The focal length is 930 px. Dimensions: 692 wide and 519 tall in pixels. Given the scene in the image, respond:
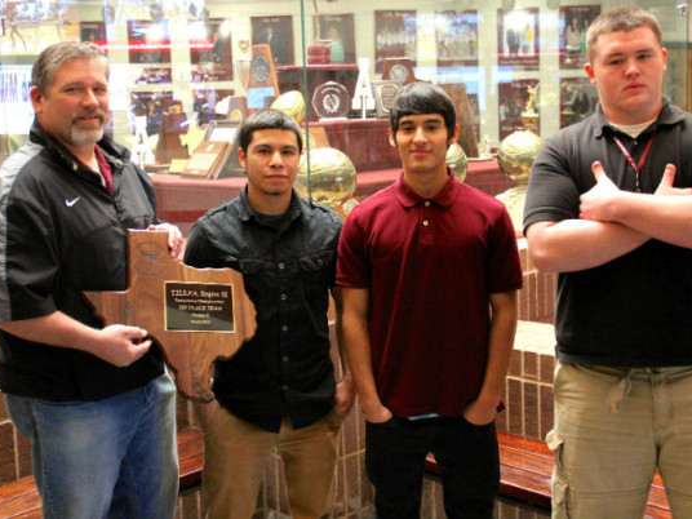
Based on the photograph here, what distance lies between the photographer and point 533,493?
2928mm

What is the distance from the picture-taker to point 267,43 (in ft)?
12.2

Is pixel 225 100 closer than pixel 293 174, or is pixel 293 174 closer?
pixel 293 174

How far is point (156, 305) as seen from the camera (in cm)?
208

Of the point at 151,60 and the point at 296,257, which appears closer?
the point at 296,257

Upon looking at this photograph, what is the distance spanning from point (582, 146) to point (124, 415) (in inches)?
45.6

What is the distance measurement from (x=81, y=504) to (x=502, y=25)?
3.99 metres

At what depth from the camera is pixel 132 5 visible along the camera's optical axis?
13.5 ft

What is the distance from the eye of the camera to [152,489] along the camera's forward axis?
7.10ft

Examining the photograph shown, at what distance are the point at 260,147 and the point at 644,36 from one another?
2.92 feet

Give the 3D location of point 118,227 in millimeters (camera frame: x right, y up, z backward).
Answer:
(-501, 70, -2052)

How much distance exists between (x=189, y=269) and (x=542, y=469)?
156 centimetres

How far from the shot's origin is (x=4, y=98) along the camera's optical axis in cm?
482

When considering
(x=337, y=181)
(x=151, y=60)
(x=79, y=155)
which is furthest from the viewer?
(x=151, y=60)

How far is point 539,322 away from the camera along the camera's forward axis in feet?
13.7

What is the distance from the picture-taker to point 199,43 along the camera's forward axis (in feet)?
13.2

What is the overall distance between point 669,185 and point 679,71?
3548 millimetres

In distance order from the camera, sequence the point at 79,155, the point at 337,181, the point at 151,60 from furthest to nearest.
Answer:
1. the point at 151,60
2. the point at 337,181
3. the point at 79,155

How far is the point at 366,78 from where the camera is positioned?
4.24 metres

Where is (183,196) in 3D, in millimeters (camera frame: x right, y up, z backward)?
(-639, 247, -3672)

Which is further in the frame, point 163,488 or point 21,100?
point 21,100

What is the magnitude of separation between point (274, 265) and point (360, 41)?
2.23 meters

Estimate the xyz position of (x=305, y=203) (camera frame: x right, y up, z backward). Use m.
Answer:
(-0.10, 0.14, -2.29)
